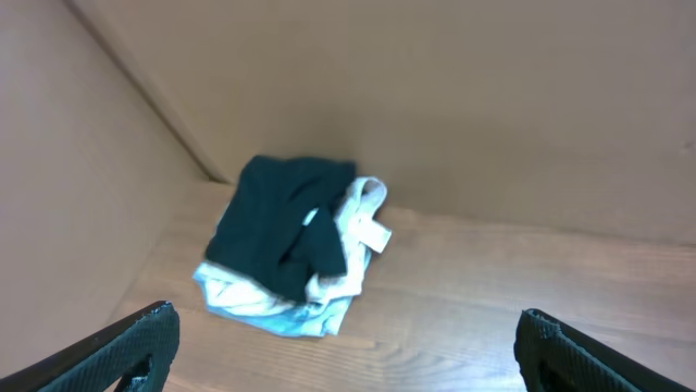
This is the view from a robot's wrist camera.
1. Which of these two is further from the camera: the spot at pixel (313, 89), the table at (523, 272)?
the table at (523, 272)
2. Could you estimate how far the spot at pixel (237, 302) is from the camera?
about 54.0 centimeters
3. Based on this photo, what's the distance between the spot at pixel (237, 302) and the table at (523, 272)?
about 46.0 centimeters
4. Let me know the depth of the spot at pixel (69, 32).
about 49.1 centimeters
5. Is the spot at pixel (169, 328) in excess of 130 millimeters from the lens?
no
